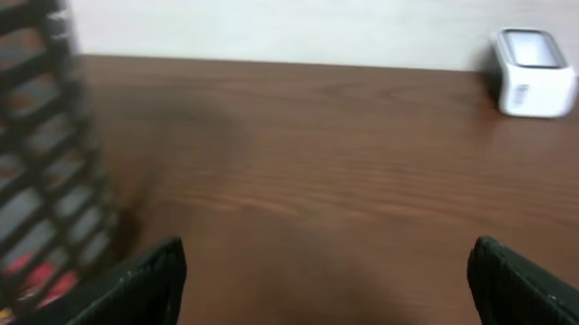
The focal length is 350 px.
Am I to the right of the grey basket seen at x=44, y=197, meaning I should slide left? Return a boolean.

True

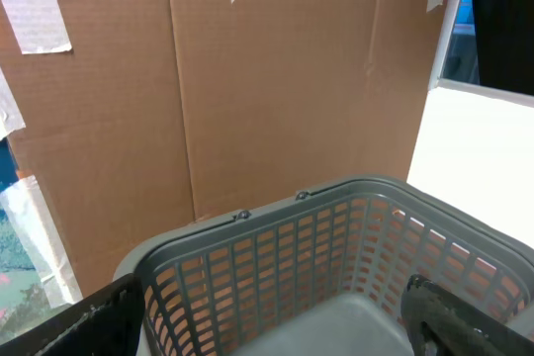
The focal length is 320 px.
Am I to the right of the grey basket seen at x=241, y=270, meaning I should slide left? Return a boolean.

True

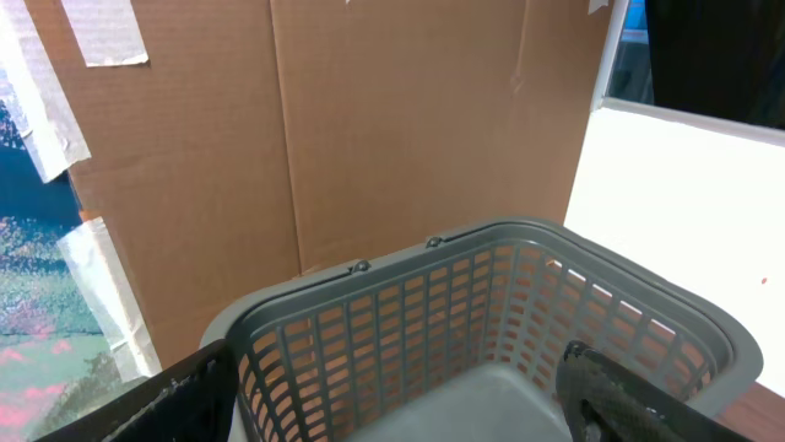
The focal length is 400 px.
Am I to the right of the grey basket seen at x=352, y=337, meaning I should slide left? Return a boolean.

True

